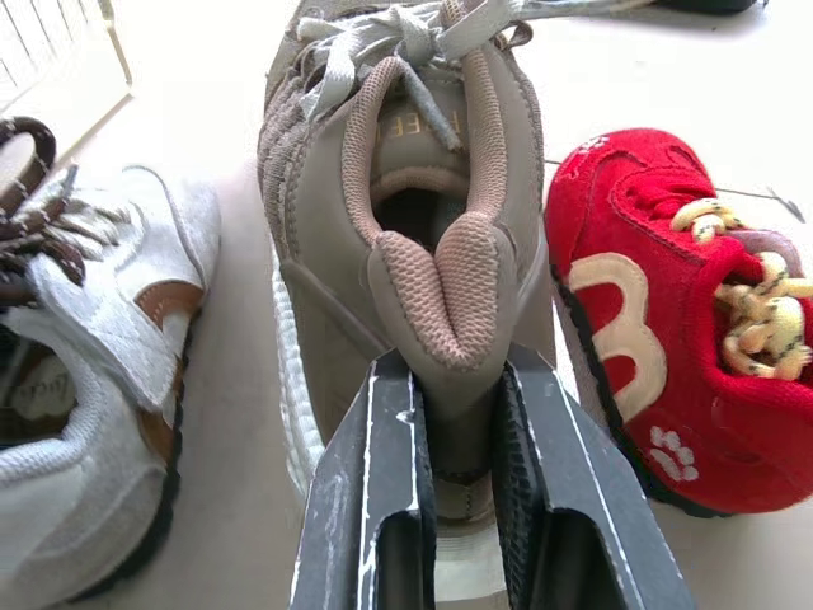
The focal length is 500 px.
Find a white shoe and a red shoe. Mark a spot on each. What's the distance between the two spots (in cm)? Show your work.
White shoe: at (92, 355), depth ≈ 12.2 cm
Red shoe: at (687, 304), depth ≈ 13.2 cm
Gap across the image ≈ 15.4 cm
Depth gap = 13.2 - 12.2 = 1.0 cm
Total distance = √(gap across the image² + depth gap²) = √(15.4² + 1.0²) = 15.4 cm
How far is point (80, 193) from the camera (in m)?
0.15
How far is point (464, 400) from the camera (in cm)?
7.4
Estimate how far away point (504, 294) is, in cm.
7.7
